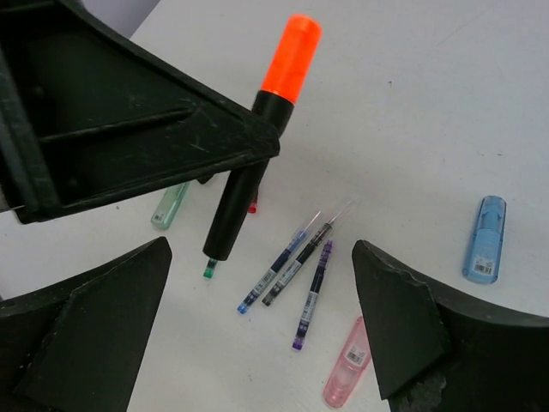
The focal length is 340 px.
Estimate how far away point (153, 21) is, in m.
0.64
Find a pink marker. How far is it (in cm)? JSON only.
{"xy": [355, 356], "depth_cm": 30.6}
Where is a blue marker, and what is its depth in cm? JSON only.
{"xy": [481, 268], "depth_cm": 29.8}
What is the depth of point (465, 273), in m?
0.31
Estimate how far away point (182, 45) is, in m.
0.58
